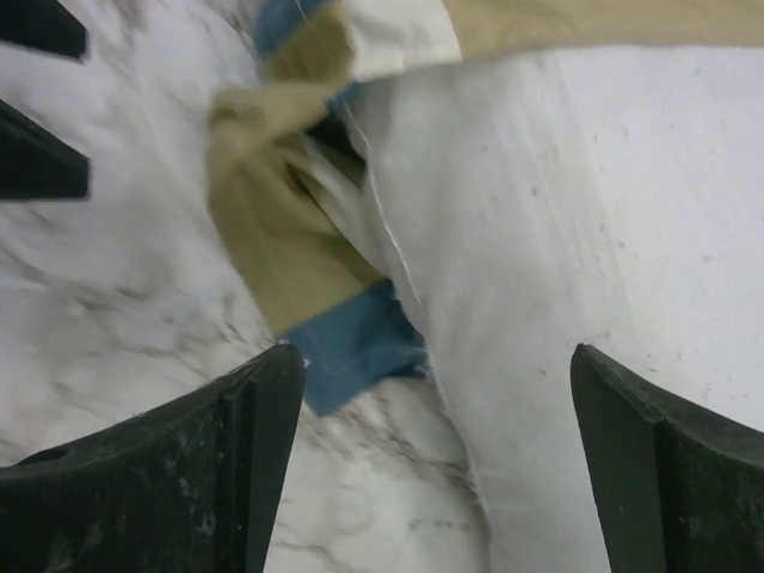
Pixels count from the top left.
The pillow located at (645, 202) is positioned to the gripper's right.
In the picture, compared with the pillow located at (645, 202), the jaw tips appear lower.
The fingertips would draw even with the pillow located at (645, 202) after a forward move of 7 cm.
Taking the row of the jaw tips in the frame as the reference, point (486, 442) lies below it.
